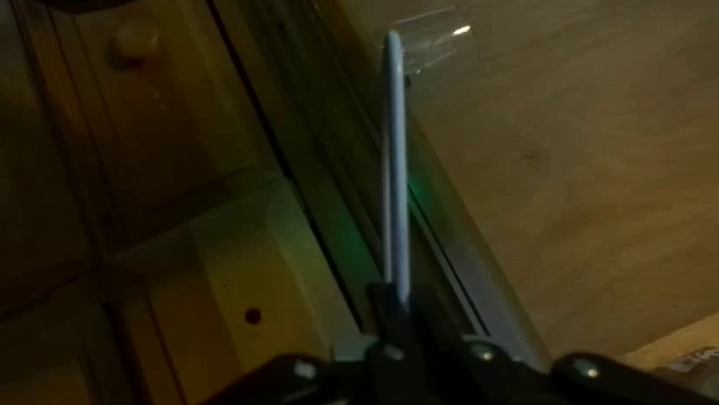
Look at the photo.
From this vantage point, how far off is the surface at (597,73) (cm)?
97.3 cm.

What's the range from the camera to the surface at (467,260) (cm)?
46.9 cm.

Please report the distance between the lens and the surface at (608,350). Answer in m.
0.830 m.

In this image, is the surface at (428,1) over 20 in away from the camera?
Yes.

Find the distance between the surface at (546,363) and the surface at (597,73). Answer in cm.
64.3 cm.

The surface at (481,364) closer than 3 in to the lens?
No.

